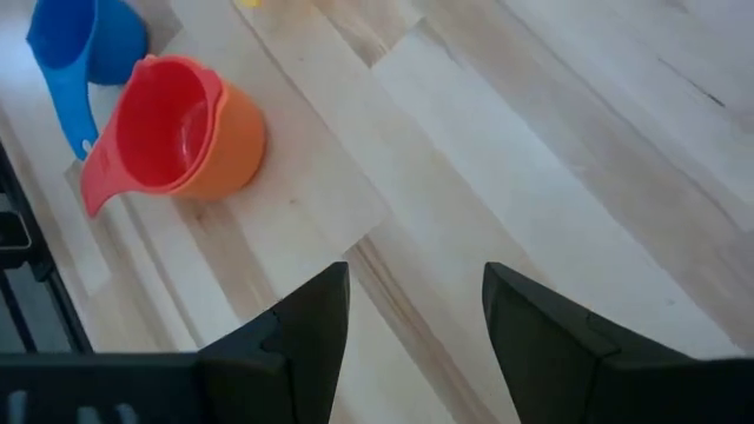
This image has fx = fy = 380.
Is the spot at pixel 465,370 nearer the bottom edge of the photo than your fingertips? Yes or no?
yes
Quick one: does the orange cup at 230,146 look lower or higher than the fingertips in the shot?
higher
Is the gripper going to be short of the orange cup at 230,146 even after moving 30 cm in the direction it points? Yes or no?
no
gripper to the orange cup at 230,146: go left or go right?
left
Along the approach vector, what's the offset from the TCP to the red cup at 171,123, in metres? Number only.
0.175
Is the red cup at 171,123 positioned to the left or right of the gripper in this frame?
left
